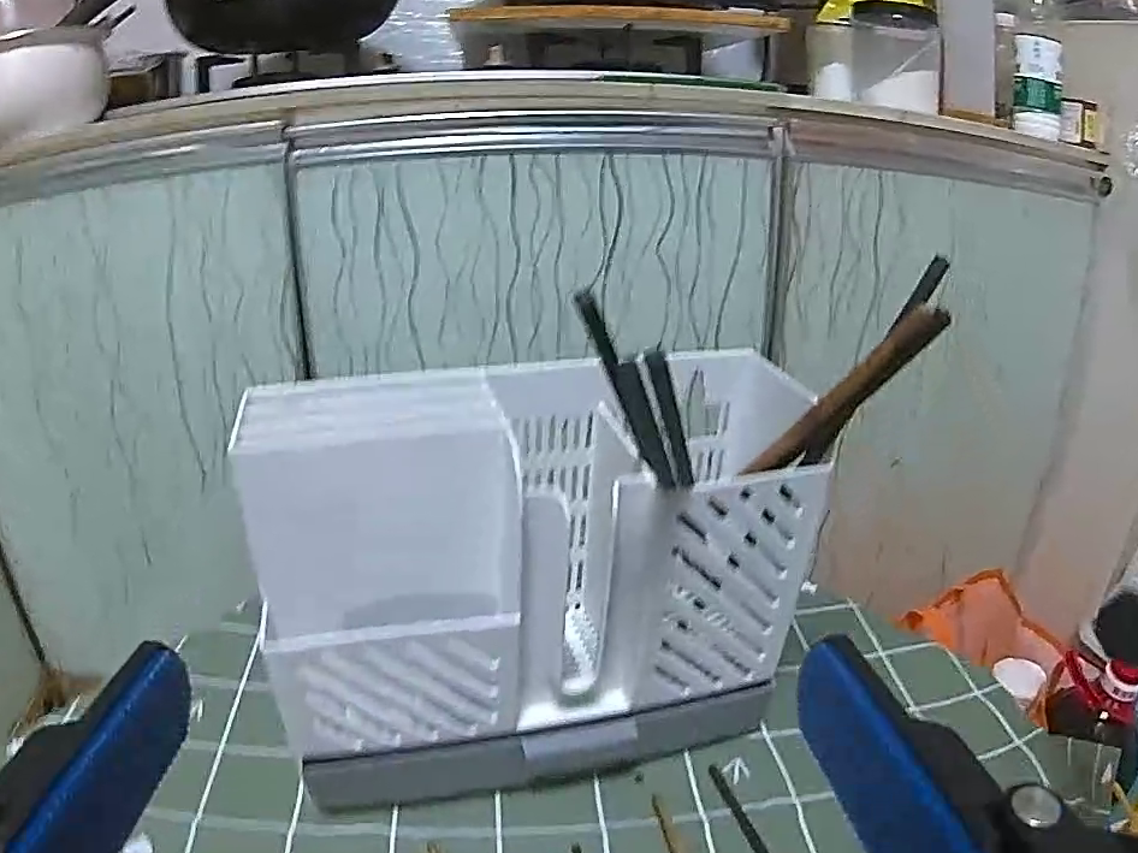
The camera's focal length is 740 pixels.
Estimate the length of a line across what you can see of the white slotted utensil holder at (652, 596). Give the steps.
Actual size ≈ 16.7 cm
Opposite edges: (524, 366), (562, 726)
Size in the image = √((562 − 524)² + (726 − 366)²) = 362 px
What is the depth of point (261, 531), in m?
0.277
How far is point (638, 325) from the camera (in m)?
0.684
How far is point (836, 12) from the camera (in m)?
0.779
